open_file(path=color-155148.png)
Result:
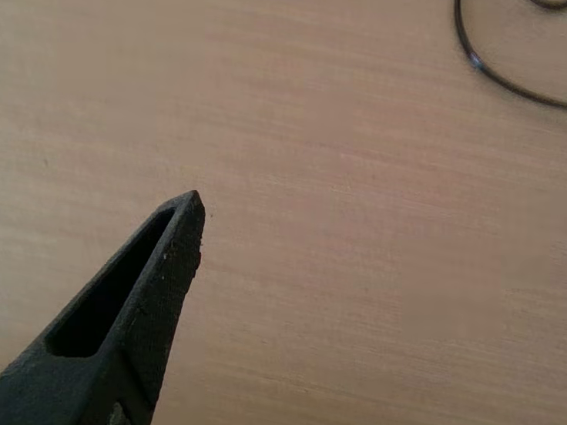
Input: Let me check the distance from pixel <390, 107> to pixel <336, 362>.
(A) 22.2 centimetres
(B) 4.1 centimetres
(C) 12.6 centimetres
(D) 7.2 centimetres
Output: (C) 12.6 centimetres
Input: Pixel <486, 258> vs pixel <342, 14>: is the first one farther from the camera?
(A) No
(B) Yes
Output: (A) No
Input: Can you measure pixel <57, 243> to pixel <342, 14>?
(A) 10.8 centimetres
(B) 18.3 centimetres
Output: (B) 18.3 centimetres
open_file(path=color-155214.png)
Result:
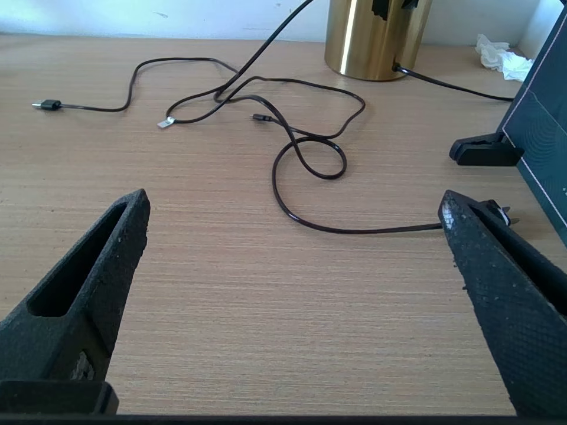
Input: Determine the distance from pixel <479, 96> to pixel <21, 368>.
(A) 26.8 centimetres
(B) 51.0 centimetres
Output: (B) 51.0 centimetres
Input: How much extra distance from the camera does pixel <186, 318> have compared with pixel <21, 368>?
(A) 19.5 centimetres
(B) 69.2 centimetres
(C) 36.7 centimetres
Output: (A) 19.5 centimetres
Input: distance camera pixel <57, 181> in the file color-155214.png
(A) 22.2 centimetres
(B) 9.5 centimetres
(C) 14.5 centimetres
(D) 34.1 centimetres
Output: (D) 34.1 centimetres
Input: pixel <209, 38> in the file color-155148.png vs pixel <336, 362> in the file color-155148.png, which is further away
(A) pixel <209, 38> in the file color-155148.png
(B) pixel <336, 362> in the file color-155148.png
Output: (A) pixel <209, 38> in the file color-155148.png
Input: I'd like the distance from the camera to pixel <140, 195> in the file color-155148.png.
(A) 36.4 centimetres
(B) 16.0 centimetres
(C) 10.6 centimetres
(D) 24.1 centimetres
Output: (D) 24.1 centimetres
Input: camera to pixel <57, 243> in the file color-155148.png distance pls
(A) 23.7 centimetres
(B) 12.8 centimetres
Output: (A) 23.7 centimetres
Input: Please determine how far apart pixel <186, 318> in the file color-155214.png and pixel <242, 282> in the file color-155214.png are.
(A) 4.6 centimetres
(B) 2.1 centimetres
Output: (A) 4.6 centimetres
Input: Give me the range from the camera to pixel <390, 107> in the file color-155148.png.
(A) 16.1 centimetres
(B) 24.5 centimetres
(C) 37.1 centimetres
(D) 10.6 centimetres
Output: (B) 24.5 centimetres
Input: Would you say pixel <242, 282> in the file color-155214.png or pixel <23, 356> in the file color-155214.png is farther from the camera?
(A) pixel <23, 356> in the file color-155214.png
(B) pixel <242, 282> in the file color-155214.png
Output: (B) pixel <242, 282> in the file color-155214.png
